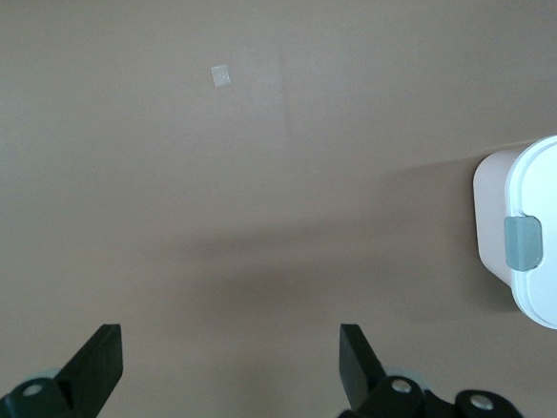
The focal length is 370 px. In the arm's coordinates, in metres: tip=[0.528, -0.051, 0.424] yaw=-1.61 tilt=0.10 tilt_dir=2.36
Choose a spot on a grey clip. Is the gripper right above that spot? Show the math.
Grey clip: at (522, 229)
Where the gripper would land: (266, 188)
Error right in the image ≈ 0.303 m
Error up in the image ≈ -0.028 m
Image right, in the arm's axes = (cos(yaw), sin(yaw)) = (cos(-1.61), sin(-1.61)) = (-0.039, -0.999)
Image up, in the arm's axes = (-sin(yaw), cos(yaw)) = (0.999, -0.039)
Move = error right × image right + error up × image up = 0.303 × (-0.039, -0.999) + (-0.028) × (0.999, -0.039) = (-0.040, -0.302) m
Target = tip + move = (0.528, -0.051) + (-0.040, -0.302) = (0.488, -0.353) m
Distance to move = √((-0.040)² + (-0.302)²) = 0.305 m
Lined up (within 0.02 m)? 0.305 ≥ 0.02, so no
